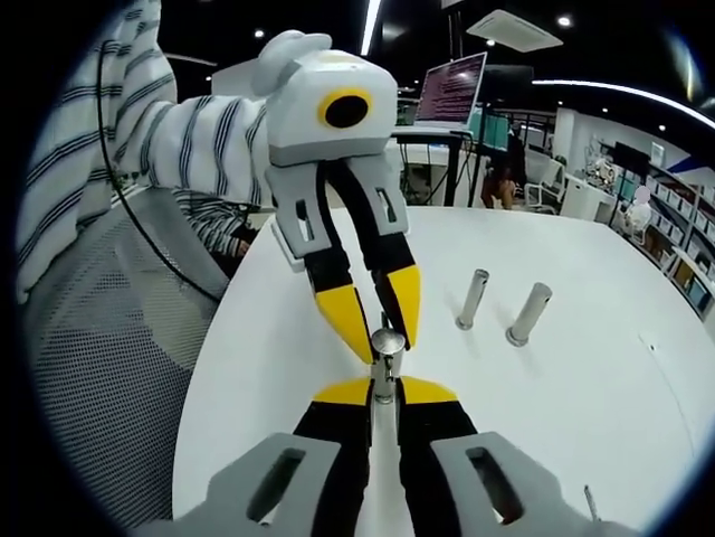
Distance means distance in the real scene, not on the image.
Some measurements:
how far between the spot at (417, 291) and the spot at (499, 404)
About 12.1cm.
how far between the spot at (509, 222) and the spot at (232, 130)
About 53.2cm.
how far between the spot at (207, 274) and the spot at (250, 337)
About 11.7cm.
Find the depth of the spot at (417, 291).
About 13.6cm.
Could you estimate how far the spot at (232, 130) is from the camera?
About 15.4cm.
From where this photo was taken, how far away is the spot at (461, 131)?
About 44.3cm.
